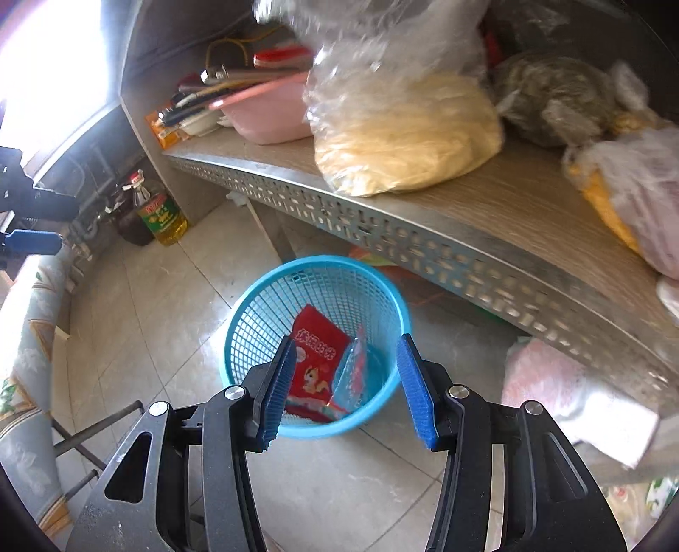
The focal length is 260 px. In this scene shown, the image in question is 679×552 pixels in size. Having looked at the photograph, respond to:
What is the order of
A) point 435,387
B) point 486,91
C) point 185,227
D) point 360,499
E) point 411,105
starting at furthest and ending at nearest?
1. point 185,227
2. point 360,499
3. point 486,91
4. point 411,105
5. point 435,387

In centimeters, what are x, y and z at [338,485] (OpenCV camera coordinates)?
(-1.8, 36.8, 36.1)

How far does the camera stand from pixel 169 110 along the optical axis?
20.2 cm

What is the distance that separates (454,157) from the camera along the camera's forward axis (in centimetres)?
19.3

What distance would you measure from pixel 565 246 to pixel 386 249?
154mm

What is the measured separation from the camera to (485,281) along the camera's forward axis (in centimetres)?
17.2

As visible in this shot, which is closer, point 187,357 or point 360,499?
point 360,499

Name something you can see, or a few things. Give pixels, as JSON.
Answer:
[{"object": "clear wrapper", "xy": [352, 374]}, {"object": "red packet", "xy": [316, 361]}]

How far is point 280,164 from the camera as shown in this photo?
0.289m

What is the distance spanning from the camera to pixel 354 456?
390mm

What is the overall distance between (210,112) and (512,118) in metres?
0.658

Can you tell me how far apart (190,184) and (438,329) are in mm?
996

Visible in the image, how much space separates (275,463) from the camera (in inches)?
15.76

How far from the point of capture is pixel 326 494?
1.154ft

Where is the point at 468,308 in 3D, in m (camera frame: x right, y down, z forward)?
(0.256, 0.063, 0.513)

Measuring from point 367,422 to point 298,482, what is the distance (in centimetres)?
18.0

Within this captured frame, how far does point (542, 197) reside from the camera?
17.3cm

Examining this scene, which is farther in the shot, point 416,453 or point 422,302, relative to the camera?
point 422,302
